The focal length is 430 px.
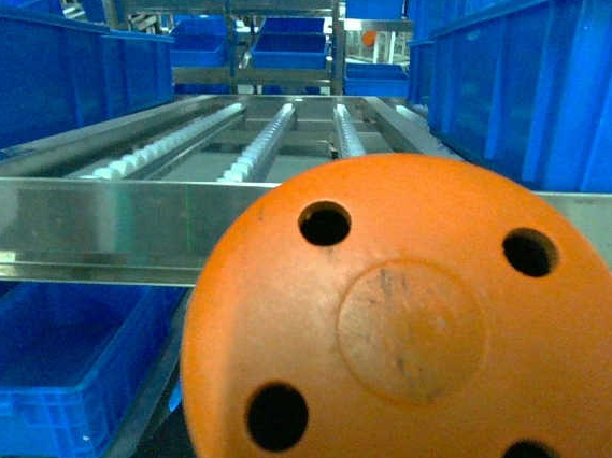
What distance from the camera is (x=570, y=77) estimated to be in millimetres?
329

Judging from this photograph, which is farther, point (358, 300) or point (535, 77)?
point (535, 77)

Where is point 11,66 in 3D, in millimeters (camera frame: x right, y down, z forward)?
(-370, -205, 543)

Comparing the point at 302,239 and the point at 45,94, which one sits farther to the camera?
the point at 45,94

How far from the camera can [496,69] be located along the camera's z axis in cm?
44.7

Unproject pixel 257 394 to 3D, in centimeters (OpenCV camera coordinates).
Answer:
(-0.7, 2.4, 6.3)

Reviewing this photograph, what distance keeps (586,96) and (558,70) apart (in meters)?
0.03

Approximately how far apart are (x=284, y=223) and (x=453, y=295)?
30 millimetres

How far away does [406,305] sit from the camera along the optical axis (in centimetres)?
6.5

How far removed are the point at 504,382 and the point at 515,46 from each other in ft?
1.43

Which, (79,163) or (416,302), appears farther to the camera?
(79,163)

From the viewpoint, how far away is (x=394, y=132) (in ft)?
2.34

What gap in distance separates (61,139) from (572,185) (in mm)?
591

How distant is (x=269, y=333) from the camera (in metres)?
0.07

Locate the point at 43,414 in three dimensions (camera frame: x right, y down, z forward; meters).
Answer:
(-0.408, 0.289, 0.667)

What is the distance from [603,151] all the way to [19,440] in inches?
35.11

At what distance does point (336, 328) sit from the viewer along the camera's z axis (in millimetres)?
65

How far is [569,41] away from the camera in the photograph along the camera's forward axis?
1.061 feet

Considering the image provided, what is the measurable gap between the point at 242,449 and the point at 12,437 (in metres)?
0.85

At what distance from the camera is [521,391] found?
0.197 ft

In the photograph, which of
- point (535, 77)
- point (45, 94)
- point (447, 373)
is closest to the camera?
point (447, 373)

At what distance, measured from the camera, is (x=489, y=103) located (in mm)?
485

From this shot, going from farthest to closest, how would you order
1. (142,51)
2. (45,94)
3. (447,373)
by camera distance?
(142,51), (45,94), (447,373)
